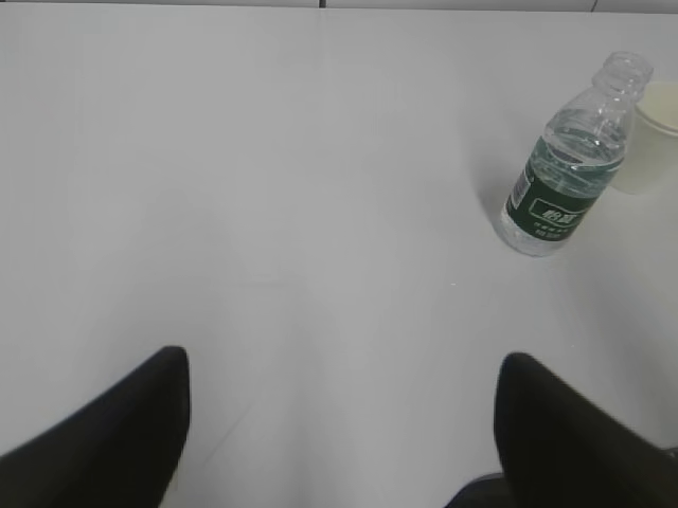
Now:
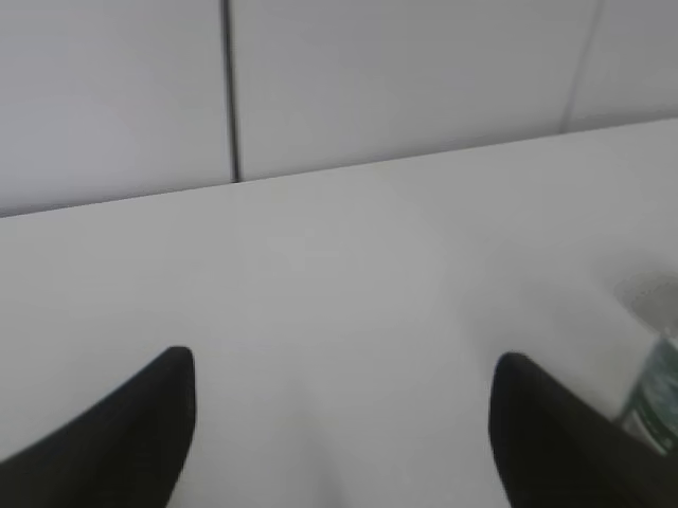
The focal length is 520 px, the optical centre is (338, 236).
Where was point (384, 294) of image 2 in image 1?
[423, 107]
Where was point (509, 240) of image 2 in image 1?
[525, 88]
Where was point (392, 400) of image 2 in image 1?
[410, 164]
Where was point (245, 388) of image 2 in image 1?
[325, 142]
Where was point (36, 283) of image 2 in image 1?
[199, 58]
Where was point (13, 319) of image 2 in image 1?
[188, 77]
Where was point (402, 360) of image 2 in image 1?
[422, 145]
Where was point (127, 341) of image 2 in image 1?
[257, 103]
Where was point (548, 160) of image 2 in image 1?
[587, 32]
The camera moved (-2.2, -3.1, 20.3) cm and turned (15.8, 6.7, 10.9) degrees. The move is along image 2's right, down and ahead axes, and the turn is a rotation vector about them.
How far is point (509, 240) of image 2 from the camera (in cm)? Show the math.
Match in image 1: (525, 88)
Lens distortion: small
Corrected for the turn = (525, 88) rotated by (-15.8, -6.7, -10.9) degrees = (437, 212)
Parallax in x = 437 - 509 = -72 px
Pixels from centre = 437 - 338 = 99 px
Depth = (focal length * move right - pixels from centre * move ahead) / parallax = (520 * (-2.2) - 99 * 20.3) / (-72) = (-1144 - 2009.7) / (-72) = -3153.7 / (-72) = 43.8 cm
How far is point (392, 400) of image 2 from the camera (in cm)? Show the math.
Match in image 1: (410, 164)
Lens distortion: small
Corrected for the turn = (410, 164) rotated by (-15.8, -6.7, -10.9) degrees = (348, 301)
Parallax in y = 301 - 400 = -99 px
Pixels from centre = 301 - 236 = 65 px
Depth = (focal length * move down - pixels from centre * move ahead) / parallax = (520 * (-3.1) - 65 * 20.3) / (-99) = (-1612 - 1319.5) / (-99) = -2931.5 / (-99) = 29.6 cm
